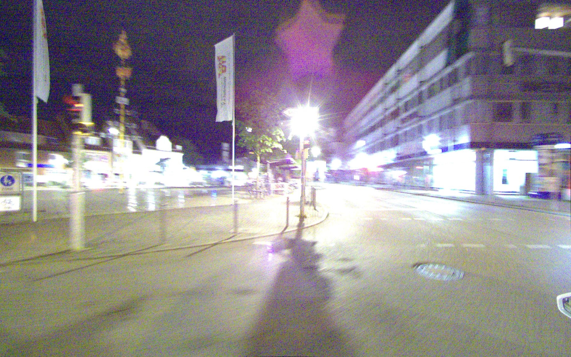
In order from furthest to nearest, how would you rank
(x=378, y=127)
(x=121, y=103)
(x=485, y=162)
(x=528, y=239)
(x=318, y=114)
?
(x=378, y=127) > (x=121, y=103) > (x=485, y=162) > (x=318, y=114) > (x=528, y=239)

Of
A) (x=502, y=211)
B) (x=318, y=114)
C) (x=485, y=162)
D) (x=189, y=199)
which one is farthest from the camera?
(x=485, y=162)

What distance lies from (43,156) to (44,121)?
669 cm

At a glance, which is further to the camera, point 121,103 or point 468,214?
point 121,103

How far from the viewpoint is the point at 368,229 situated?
8254mm

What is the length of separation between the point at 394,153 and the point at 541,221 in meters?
28.7

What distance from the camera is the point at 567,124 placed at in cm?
2256

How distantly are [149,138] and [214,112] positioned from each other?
54106 millimetres

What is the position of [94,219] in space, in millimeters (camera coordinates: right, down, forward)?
(-6068, 1169, 9211)

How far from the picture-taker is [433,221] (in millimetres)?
9540

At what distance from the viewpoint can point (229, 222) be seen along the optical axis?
29.6ft

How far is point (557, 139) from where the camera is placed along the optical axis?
19005 millimetres

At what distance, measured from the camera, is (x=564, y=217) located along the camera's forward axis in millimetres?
10201

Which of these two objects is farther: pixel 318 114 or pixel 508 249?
pixel 318 114

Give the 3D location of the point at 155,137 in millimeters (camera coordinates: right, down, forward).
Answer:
(-28088, -8738, 62425)

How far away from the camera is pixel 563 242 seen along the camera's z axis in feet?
21.5

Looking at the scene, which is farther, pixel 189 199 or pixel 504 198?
pixel 504 198

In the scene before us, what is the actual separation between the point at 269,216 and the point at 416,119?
2612cm

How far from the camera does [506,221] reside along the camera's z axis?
9.51 m

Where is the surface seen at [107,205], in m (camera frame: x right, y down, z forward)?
(-7.73, 1.02, 12.55)

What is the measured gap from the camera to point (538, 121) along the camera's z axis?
22.5 meters

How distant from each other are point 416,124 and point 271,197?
21688mm

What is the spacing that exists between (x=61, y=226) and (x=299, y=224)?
6.63 metres
